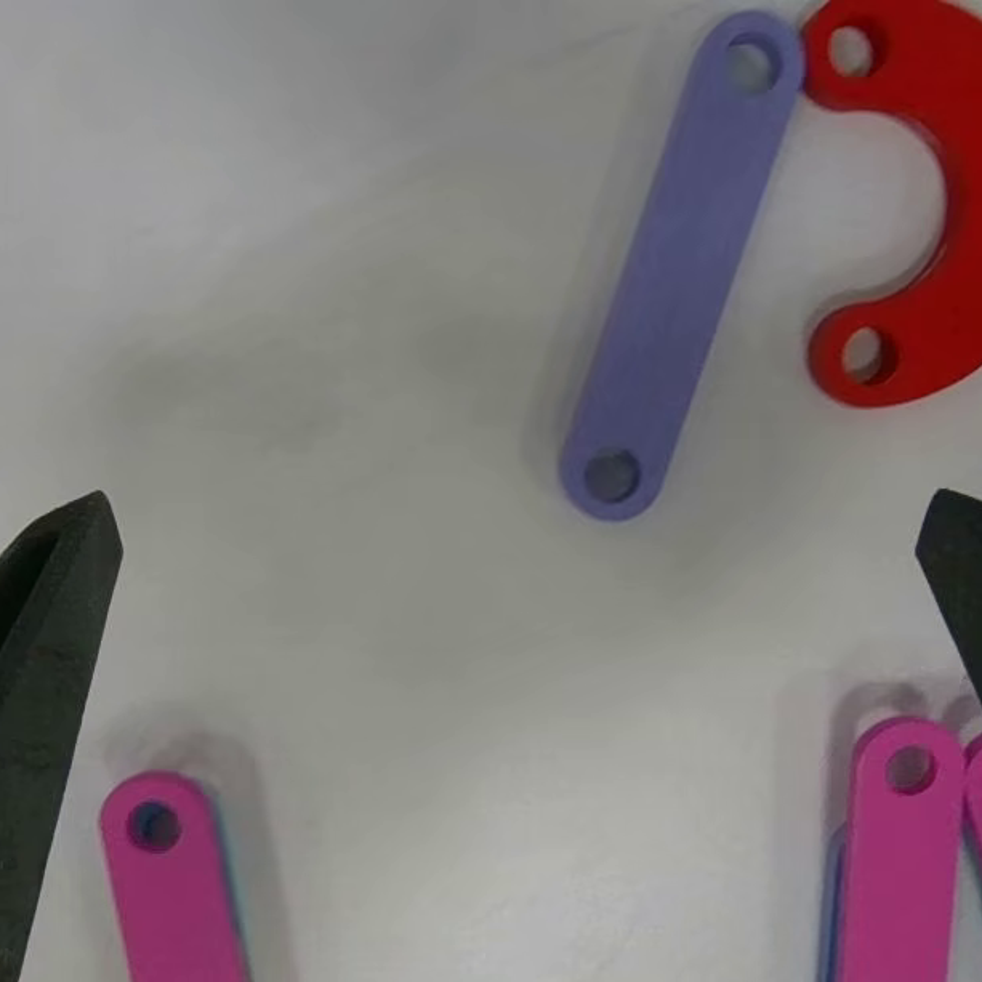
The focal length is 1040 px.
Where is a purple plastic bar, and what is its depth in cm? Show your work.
Location: (734, 114)
Edge pixels: (630, 247), (731, 282)
Size in the image = sqrt((731 - 630)^2 + (282 - 247)^2) = 107 px
Actual size ≈ 1.8 cm
Depth = focal length * actual size / size in the image = 1040 * 1.8 / 107 = 17.5 cm
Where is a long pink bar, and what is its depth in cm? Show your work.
Location: (889, 963)
Edge pixels: (839, 914), (951, 924)
Size in the image = sqrt((951 - 839)^2 + (924 - 914)^2) = 112 px
Actual size ≈ 2.1 cm
Depth = focal length * actual size / size in the image = 1040 * 2.1 / 112 = 19.5 cm
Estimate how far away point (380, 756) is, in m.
0.19
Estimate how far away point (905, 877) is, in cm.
18.8
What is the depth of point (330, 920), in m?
0.20
